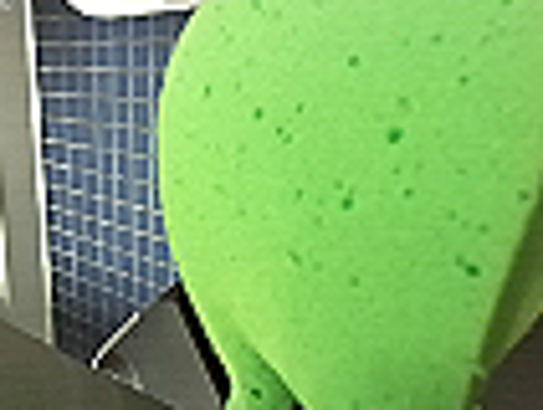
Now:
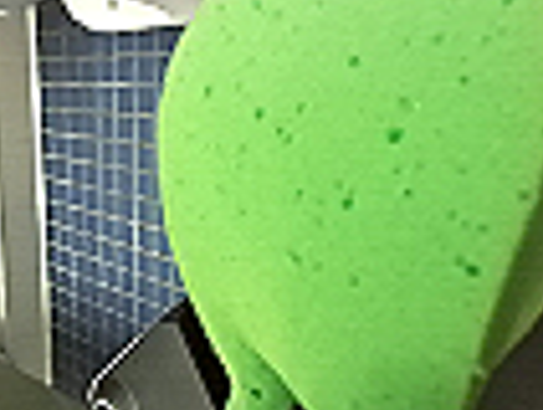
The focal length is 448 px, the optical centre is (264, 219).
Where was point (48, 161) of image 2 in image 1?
[47, 146]
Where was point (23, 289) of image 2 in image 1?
[23, 271]
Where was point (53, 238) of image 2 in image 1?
[54, 222]
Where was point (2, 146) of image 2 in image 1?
[2, 130]
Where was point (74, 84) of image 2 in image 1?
[70, 69]
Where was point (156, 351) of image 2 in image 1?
[155, 329]
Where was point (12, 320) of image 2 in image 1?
[13, 300]
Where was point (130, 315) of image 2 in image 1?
[129, 294]
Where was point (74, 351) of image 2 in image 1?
[74, 330]
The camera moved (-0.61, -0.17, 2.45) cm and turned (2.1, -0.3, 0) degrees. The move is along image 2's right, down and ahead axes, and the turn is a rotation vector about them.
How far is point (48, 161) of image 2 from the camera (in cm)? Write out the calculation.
Match in image 1: (47, 146)
Lens distortion: small
Corrected for the turn = (47, 146) rotated by (-2.1, 0.3, 0) degrees = (51, 163)
Parallax in x = 51 - 48 = 3 px, too small to triangulate
Depth ≈ 105.9 cm
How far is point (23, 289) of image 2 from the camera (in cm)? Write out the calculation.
Match in image 1: (23, 271)
Lens distortion: small
Corrected for the turn = (23, 271) rotated by (-2.1, 0.3, 0) degrees = (25, 288)
Parallax in x = 25 - 23 = 2 px, too small to triangulate
Depth ≈ 109.7 cm
